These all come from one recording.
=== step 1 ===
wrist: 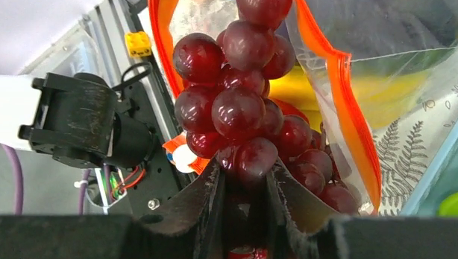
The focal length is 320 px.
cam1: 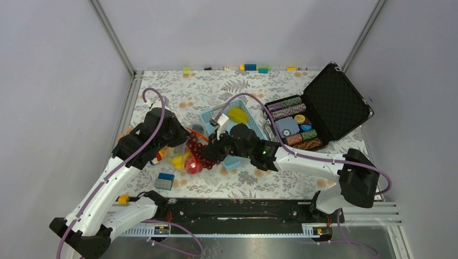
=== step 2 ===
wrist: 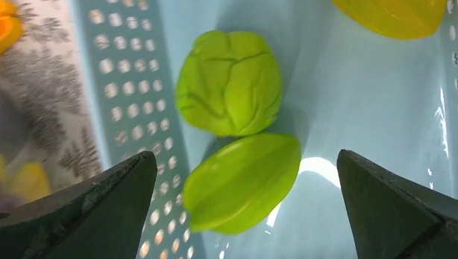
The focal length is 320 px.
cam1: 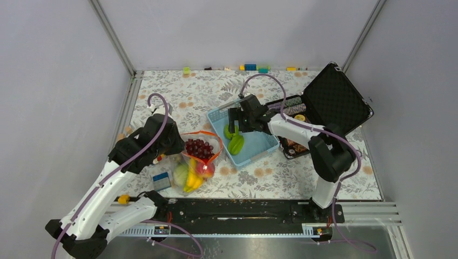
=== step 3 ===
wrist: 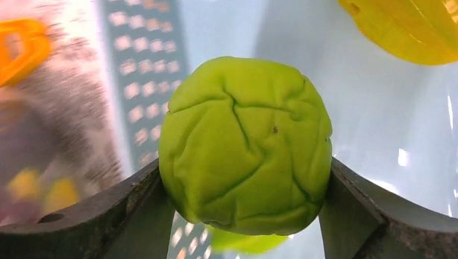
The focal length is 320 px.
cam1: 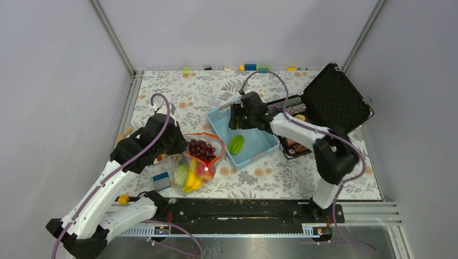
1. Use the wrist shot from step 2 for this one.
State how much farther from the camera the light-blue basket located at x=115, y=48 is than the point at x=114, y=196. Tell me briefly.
Around 4.0 inches deeper.
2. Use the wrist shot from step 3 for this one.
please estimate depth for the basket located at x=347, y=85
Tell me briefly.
About 8.5 inches.
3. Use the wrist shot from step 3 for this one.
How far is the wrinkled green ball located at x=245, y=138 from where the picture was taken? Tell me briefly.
Somewhere near 4.0 inches.
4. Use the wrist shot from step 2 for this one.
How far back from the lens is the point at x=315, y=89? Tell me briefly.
The point at x=315, y=89 sits about 8.8 inches away.
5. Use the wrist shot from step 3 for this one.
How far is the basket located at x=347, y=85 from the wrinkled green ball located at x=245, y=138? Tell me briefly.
Roughly 5.6 inches in a straight line.
